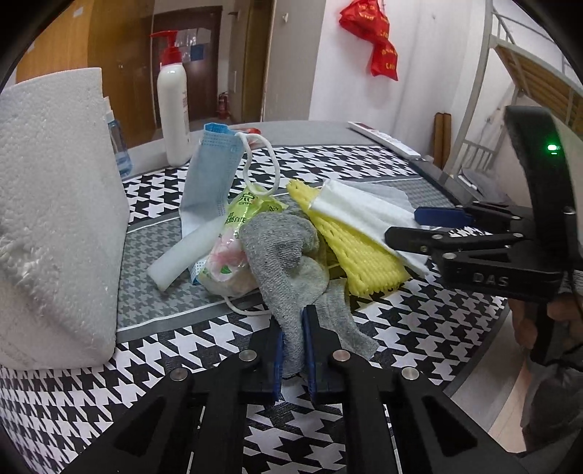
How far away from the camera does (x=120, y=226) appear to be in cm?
15.7

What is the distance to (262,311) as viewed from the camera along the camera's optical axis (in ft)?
0.463

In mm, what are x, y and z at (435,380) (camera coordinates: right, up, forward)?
(97, -87, 112)

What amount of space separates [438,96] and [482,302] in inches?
86.82

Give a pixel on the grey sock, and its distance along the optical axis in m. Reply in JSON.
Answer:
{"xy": [288, 255], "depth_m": 0.117}

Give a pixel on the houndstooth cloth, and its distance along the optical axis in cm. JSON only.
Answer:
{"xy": [419, 328], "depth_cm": 14.0}

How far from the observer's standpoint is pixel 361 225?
0.156m

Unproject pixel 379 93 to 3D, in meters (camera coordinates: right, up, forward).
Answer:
(0.604, 1.122, 1.193)

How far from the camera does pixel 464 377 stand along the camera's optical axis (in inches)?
4.36

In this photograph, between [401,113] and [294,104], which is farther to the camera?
[401,113]

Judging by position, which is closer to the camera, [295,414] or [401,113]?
[295,414]

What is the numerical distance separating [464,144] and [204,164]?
164.8cm

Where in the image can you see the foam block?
(55, 219)

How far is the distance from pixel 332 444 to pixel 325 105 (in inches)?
58.53

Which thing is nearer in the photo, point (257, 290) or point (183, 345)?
point (183, 345)

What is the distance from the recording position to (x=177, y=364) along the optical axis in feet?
0.357

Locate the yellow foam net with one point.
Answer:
(350, 248)

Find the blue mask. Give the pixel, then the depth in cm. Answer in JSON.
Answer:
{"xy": [211, 175], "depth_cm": 16.7}

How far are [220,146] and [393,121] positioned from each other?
181.0 centimetres

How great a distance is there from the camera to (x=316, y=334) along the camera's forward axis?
0.092 meters

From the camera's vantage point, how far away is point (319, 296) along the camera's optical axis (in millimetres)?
135

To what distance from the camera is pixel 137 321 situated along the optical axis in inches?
4.80
